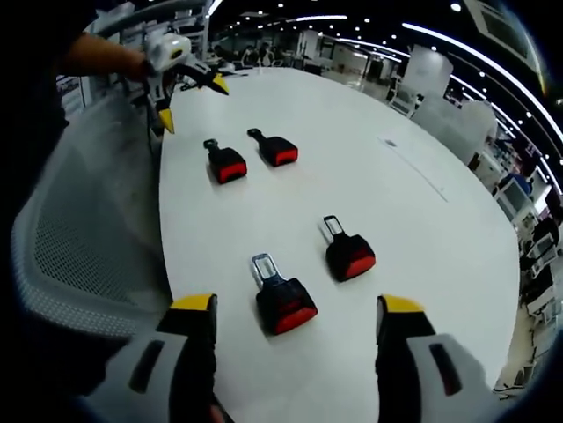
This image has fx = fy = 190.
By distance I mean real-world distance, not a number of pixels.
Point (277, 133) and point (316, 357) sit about 0.430 m from each other.
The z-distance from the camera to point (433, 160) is 0.498 m.
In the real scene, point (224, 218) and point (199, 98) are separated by 0.648 m, point to point.
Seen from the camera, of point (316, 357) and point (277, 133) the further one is point (277, 133).
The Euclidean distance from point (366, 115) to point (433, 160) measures 0.322 m.
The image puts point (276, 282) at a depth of 0.180 m.
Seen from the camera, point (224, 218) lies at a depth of 0.242 m.
